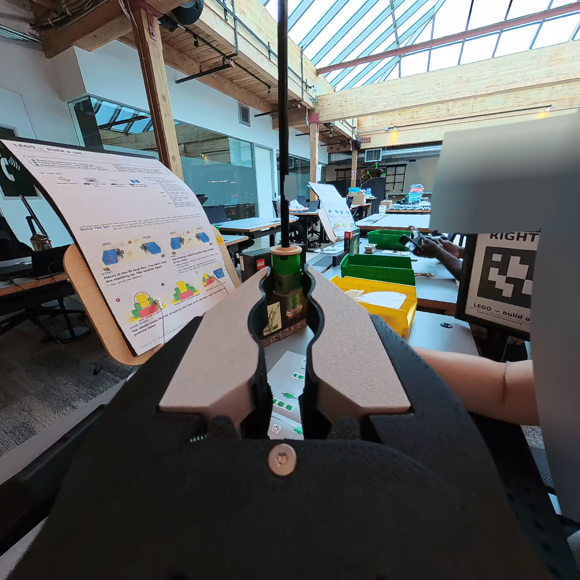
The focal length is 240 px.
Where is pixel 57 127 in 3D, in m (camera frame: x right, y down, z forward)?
(-3.258, -2.271, 3.411)

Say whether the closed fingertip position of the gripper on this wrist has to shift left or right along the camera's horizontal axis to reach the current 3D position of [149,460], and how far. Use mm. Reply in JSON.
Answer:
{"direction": "left", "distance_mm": 30}

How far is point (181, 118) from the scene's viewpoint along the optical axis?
14.449ft

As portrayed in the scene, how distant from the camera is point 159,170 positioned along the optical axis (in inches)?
23.32

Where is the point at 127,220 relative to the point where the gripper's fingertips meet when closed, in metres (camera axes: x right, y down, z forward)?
(-0.305, -0.116, 0.305)

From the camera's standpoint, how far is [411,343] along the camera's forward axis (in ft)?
2.249

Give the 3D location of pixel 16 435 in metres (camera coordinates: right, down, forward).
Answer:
(-1.395, 0.742, 1.241)

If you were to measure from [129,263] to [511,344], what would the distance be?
107.7 centimetres

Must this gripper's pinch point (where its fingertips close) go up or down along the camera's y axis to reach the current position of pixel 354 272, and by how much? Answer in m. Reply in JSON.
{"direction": "up", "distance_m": 0.060}

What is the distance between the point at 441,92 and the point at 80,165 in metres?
6.860

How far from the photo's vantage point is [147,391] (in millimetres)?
68

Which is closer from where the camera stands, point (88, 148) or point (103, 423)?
point (103, 423)

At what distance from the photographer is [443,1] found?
15.568 ft

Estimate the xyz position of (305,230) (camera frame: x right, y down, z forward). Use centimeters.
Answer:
(30.5, -119.3, 486.4)

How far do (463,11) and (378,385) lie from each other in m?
7.878

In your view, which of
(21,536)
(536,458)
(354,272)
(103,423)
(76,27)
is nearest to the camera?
(103,423)

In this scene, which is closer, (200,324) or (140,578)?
(140,578)

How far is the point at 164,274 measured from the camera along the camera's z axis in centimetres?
49.8

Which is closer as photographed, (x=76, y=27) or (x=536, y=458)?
(x=536, y=458)

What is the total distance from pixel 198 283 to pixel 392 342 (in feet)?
1.766

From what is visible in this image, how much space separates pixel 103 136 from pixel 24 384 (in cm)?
380.1

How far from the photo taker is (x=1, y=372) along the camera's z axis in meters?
1.707

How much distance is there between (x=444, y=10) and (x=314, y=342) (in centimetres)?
793.5

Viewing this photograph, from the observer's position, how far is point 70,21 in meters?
2.811

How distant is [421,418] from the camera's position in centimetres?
6.1

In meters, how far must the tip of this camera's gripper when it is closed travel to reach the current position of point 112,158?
0.590

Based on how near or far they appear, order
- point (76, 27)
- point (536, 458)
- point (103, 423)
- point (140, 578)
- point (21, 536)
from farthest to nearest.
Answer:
point (76, 27), point (536, 458), point (21, 536), point (103, 423), point (140, 578)
